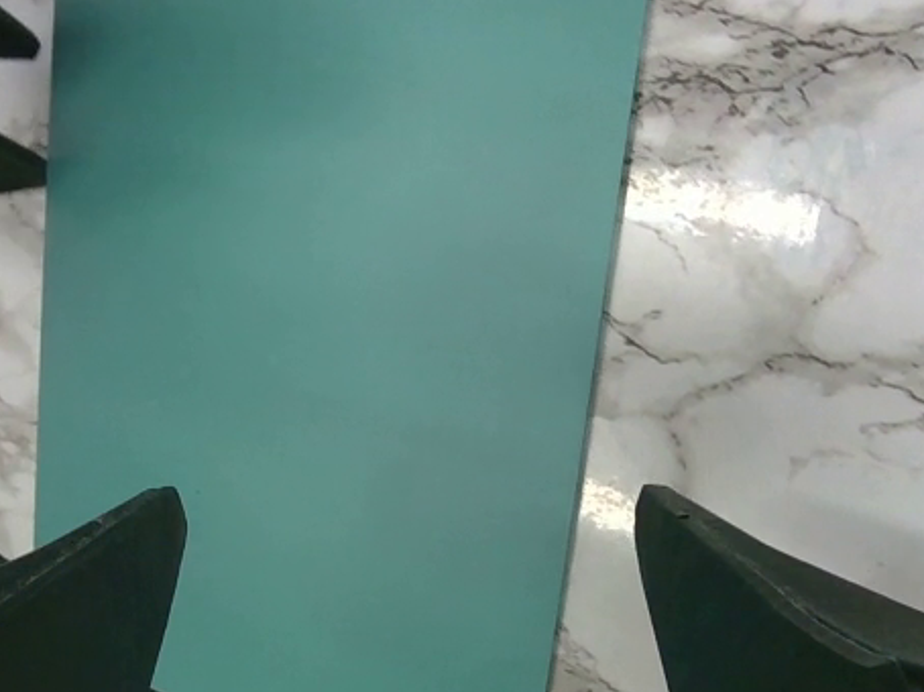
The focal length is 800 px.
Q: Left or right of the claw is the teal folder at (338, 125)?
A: left
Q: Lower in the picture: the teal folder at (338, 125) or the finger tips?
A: the finger tips
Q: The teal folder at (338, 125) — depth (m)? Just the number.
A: 0.268
